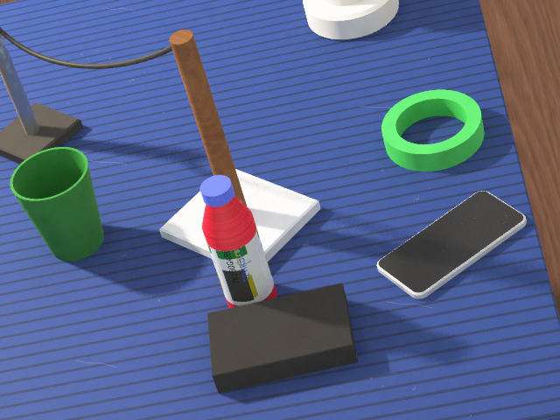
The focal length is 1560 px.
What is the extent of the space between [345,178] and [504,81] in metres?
1.156

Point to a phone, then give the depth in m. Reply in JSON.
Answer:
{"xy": [451, 244], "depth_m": 1.528}

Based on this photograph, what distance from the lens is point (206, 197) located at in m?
1.441

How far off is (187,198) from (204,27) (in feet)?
1.047

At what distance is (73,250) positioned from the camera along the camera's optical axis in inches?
64.36

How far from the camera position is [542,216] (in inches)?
97.15

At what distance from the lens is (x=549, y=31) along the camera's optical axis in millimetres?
2822

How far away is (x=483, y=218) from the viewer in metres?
1.545

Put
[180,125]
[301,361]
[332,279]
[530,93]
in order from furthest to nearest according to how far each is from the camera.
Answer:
[530,93] > [180,125] > [332,279] > [301,361]

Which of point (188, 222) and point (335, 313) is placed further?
point (188, 222)

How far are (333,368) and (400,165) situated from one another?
0.934ft

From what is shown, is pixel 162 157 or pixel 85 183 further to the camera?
pixel 162 157

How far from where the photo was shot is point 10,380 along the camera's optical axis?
1535mm

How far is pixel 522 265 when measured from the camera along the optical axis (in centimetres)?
149.6

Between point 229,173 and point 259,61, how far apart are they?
30.3 centimetres

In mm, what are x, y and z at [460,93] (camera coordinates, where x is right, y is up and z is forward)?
(194, 125, 1675)

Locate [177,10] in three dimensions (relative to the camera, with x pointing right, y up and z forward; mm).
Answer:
(-129, 252, 1964)

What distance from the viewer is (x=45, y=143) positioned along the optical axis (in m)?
1.790
